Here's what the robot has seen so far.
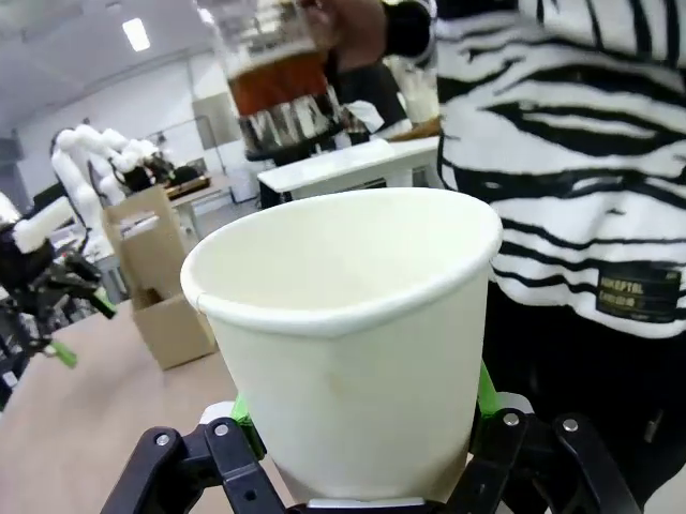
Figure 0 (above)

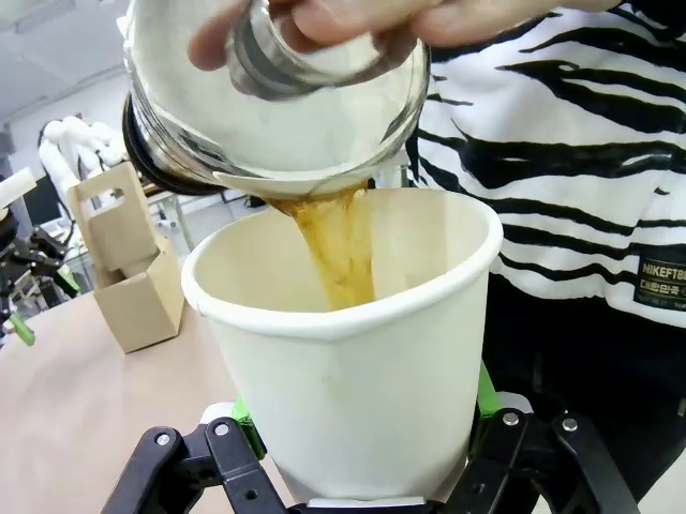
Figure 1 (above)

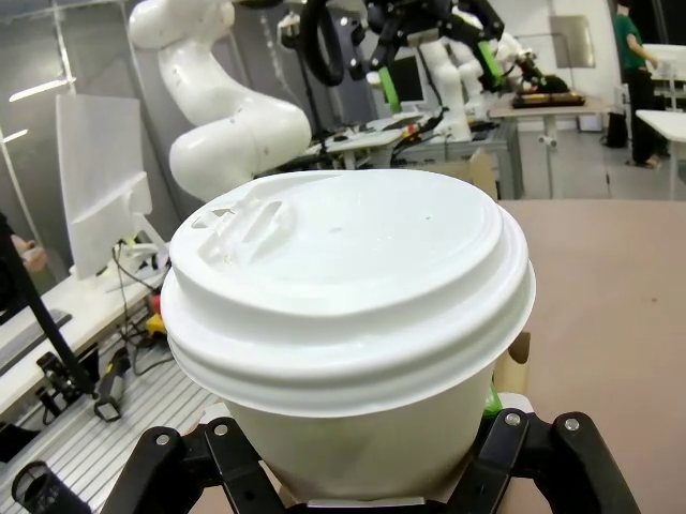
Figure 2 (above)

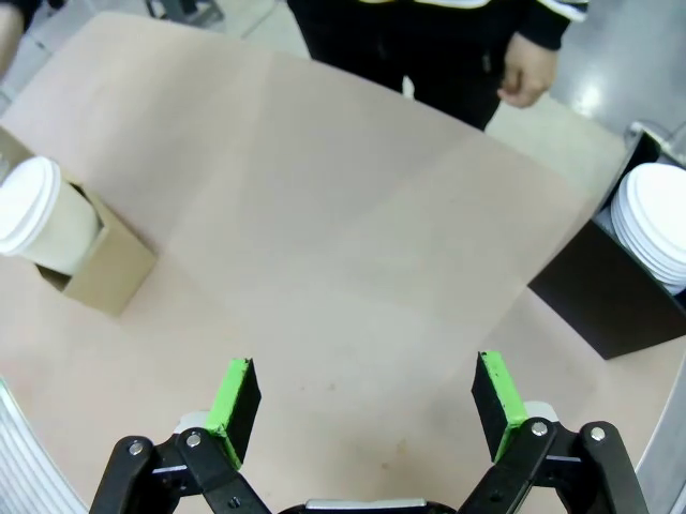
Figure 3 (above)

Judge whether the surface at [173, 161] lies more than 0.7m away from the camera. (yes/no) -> No.
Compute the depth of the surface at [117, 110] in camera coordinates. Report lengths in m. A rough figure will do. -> 0.5m.
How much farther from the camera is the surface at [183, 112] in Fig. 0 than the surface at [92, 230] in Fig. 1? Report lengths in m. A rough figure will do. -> 5.1m.
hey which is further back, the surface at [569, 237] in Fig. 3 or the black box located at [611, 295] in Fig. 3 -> The surface at [569, 237] in Fig. 3.
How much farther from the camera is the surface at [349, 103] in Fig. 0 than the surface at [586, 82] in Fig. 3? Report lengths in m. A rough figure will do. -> 1.4m.
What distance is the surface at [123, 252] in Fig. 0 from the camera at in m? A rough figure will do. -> 0.5m.
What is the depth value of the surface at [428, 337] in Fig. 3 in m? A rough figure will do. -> 0.3m.
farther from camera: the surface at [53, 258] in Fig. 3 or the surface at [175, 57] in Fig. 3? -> The surface at [175, 57] in Fig. 3.
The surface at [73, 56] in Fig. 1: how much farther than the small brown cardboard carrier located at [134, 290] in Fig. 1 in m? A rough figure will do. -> 3.2m.
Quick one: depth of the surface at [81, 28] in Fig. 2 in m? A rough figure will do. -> 2.1m.
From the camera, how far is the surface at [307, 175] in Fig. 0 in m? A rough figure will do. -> 1.6m.
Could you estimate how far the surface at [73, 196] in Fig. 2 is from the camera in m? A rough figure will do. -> 0.6m.
